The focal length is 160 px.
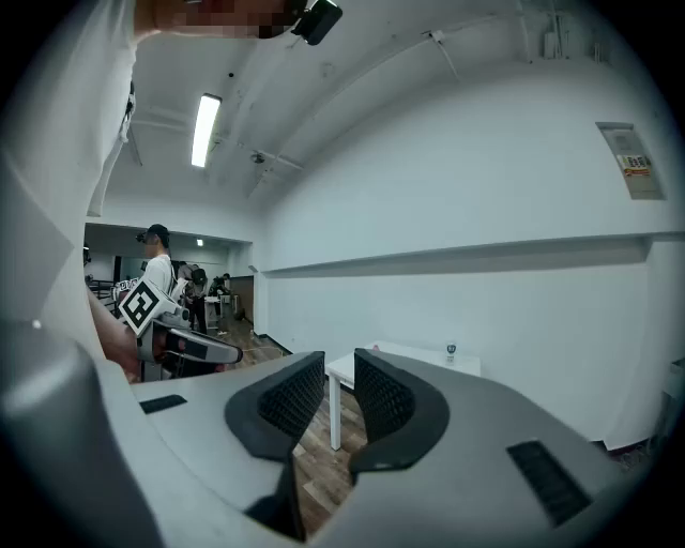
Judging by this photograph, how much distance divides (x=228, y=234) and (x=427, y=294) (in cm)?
376.4

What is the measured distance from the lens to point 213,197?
2845 mm

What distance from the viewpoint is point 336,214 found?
5.646 ft

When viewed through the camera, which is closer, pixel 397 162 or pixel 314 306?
pixel 397 162

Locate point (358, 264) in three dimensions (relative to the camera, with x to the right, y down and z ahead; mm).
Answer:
(198, -58, 1664)

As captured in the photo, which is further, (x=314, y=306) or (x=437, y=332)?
(x=314, y=306)

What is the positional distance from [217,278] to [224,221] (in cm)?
272.8

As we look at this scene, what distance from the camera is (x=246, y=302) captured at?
495.9 centimetres

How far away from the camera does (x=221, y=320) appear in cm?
454.1

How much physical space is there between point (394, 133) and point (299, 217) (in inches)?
65.62

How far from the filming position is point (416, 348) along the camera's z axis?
3.636 feet

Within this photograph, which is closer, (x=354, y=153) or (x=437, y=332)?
(x=437, y=332)

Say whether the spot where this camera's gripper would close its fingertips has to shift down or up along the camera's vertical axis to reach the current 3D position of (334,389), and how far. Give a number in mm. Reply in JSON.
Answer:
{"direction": "down", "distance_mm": 699}

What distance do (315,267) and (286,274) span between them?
0.907m

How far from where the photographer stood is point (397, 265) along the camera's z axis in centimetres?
133.3

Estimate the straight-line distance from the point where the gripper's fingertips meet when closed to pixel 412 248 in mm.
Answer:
1140

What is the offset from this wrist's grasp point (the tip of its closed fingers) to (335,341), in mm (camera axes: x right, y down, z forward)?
(-32, 793, 1715)

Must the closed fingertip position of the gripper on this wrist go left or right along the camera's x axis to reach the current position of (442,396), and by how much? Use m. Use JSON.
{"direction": "right", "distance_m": 0.051}

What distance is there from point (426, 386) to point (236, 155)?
3.518m

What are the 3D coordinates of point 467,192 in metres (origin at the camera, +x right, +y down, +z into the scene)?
(0.825, -0.505, 0.821)

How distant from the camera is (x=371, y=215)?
1.378m

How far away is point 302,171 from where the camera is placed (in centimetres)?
241.4

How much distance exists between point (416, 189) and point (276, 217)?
8.795 feet

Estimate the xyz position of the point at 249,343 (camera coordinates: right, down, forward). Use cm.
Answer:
(-190.2, 155.4, 304.8)

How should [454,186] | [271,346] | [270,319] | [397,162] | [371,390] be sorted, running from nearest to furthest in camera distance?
1. [371,390]
2. [454,186]
3. [397,162]
4. [271,346]
5. [270,319]

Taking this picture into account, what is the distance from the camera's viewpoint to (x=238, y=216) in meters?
3.254

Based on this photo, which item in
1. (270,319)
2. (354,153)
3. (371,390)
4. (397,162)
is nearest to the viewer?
(371,390)
